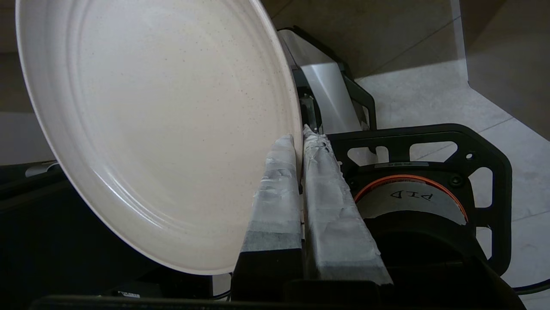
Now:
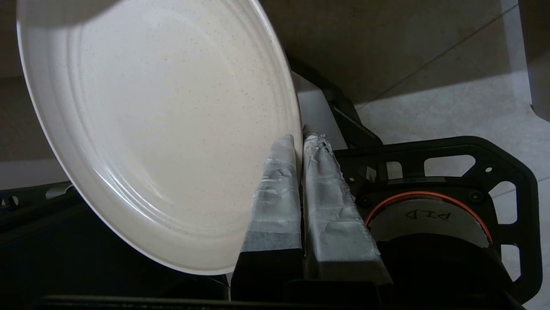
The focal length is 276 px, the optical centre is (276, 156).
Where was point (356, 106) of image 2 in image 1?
[355, 79]
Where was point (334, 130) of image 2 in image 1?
[344, 90]
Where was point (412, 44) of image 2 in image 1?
[396, 37]
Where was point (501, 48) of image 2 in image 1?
[452, 43]
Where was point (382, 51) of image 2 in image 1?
[375, 41]
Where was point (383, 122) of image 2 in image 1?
[373, 92]
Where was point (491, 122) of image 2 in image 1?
[445, 93]
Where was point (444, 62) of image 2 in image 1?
[416, 50]
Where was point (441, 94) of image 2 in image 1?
[413, 73]
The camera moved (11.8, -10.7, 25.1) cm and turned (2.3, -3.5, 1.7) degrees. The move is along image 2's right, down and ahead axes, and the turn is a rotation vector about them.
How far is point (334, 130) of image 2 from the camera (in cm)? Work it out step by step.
Match in image 1: (344, 90)
Lens distortion: small
With the camera's turn undone = (344, 90) rotated by (-2.3, 3.5, -1.7) degrees = (360, 98)
Parallax in y = 98 - 130 = -32 px
Pixels from centre = 98 - 156 = -58 px
Depth = (focal length * move down - pixels from centre * move ahead) / parallax = (276 * (-10.7) - (-58) * 25.1) / (-32) = (-2953.2 - (-1455.8)) / (-32) = -1497.4 / (-32) = 46.8 cm
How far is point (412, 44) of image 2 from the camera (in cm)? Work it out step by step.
Match in image 1: (396, 37)
Lens distortion: small
With the camera's turn undone = (396, 37) rotated by (-2.3, 3.5, -1.7) degrees = (411, 43)
Parallax in x = 411 - 412 = -1 px, too small to triangulate
Depth by eye: about 57.4 cm
